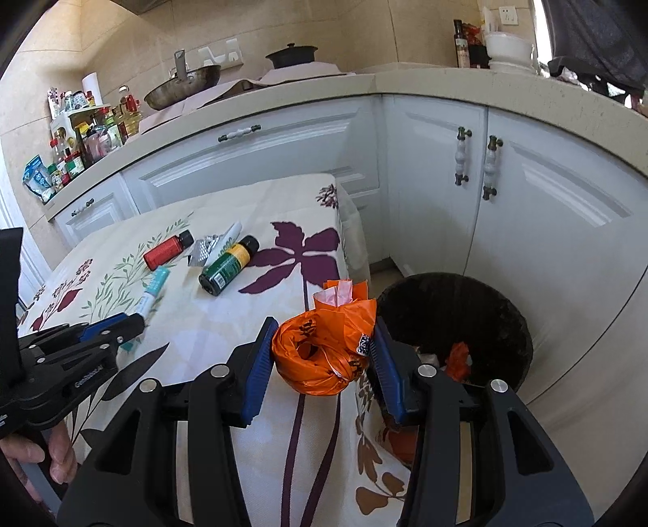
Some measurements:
Input: whats closer to the camera pixel (318, 473) or pixel (124, 208)
Output: pixel (318, 473)
Input: the depth at pixel (295, 296)? A rough figure will do. Say it as you would aloud.
Output: nineteen centimetres
Input: How far back is pixel (169, 155) relative to pixel (431, 333), as seen by the camera? A rough figure will do. Say it as you would aloud.
Output: nine centimetres
Input: How far does the camera sit from pixel (294, 360)? A rough figure will do. Say it as you would aloud.
Output: nine centimetres
Input: From where this photo was taken, how far away is pixel (317, 330)? A rough figure will do. Say it as you would aloud.
Output: ten centimetres
Input: Quick check: how far is pixel (295, 296) from pixel (431, 333)? A rough figure will do. Say it as you would aloud.
Output: thirty-eight centimetres
Input: Estimate the true distance between pixel (318, 473) and pixel (317, 330). A rough figure will do. Say it as you would aloud.
Output: eight centimetres
